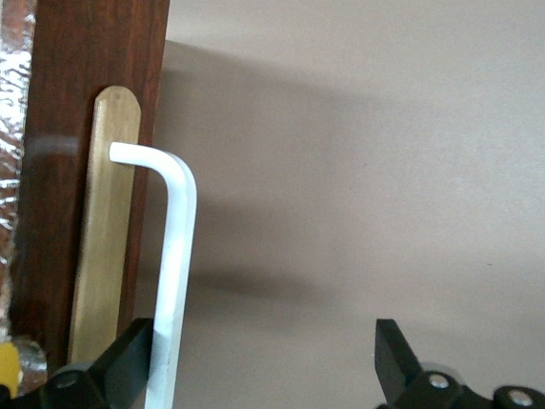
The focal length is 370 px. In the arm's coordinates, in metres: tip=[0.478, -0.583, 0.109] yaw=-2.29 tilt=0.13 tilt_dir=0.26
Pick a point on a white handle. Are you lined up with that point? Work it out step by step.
White handle: at (170, 280)
Spot straight below the gripper: (294, 277)
Gap right in the image ≈ -0.030 m
Gap up in the image ≈ 0.033 m
Image right, in the arm's axes = (cos(yaw), sin(yaw)) = (cos(-2.29), sin(-2.29)) = (-0.659, -0.752)
Image up, in the arm's axes = (-sin(yaw), cos(yaw)) = (0.752, -0.659)
Move = gap right * image right + gap up * image up = -0.030 * (-0.659, -0.752) + 0.033 * (0.752, -0.659) = (0.045, 0.001) m
Goal = tip + move = (0.478, -0.583) + (0.045, 0.001) = (0.523, -0.582) m
Length of the move = sqrt(0.045^2 + 0.001^2) = 0.045 m
Lined up (within 0.02 m)? 0.045 >= 0.02, so no
